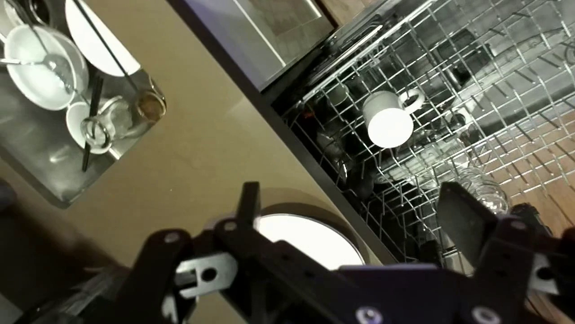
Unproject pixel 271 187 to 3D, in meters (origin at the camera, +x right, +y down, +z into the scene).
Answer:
(-0.026, 0.036, 0.476)

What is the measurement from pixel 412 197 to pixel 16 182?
0.837 m

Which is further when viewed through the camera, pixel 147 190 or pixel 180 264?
pixel 147 190

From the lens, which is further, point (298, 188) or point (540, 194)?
point (540, 194)

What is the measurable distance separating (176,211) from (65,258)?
0.349 meters

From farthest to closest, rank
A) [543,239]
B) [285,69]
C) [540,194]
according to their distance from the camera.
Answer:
[540,194] > [285,69] > [543,239]

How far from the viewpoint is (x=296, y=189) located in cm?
46.6

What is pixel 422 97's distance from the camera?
60.8 cm

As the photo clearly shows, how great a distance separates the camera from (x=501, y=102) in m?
0.653

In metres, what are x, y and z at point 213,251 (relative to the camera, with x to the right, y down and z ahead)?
(-0.026, 0.030, 0.111)

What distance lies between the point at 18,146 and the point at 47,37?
215 mm

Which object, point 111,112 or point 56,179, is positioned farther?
point 56,179

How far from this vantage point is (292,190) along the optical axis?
0.469m

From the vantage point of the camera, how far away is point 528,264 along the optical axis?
3.47 inches

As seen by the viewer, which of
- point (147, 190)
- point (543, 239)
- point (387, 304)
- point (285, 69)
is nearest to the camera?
point (387, 304)

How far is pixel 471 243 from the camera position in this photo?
131mm

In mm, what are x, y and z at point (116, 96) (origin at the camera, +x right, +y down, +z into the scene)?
(-339, -129, 644)

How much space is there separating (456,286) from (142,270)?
0.086 metres

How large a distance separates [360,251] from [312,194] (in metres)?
0.114

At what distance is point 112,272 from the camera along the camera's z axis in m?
0.657

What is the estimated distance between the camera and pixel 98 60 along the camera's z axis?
58.9 centimetres

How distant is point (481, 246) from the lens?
0.415ft

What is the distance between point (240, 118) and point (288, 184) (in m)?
0.113
